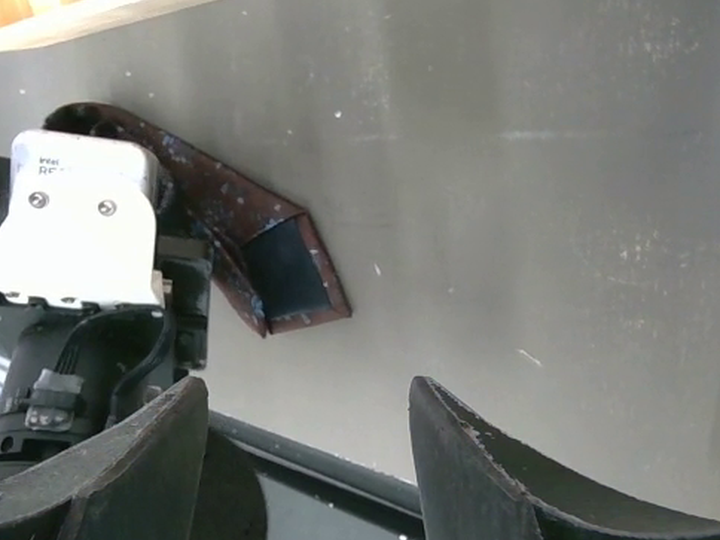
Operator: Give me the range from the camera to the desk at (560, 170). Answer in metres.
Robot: It's roughly 0.213 metres from the lens.
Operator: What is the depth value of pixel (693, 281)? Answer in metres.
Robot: 0.200 metres, roughly.
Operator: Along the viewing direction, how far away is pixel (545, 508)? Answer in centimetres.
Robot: Estimated at 7.1 centimetres.
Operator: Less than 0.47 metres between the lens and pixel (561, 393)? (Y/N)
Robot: Y
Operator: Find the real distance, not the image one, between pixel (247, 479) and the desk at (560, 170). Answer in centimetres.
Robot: ~14.9 centimetres
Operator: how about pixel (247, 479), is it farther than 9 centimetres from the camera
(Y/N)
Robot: Y
